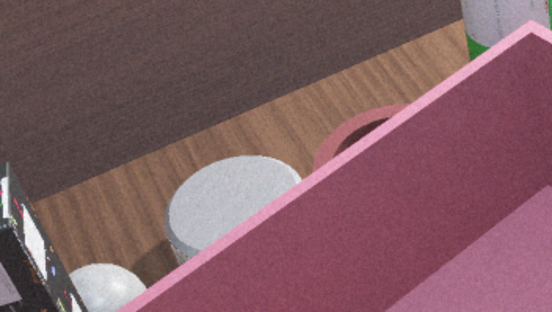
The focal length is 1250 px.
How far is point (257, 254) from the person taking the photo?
0.606 meters

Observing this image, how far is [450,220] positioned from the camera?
0.688 m

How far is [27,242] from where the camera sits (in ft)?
1.820

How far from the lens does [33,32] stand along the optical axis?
933 millimetres

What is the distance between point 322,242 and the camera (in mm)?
630

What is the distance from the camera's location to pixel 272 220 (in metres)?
0.600

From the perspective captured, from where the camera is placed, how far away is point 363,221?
642mm

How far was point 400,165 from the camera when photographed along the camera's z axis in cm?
63.9

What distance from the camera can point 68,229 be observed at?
31.58 inches
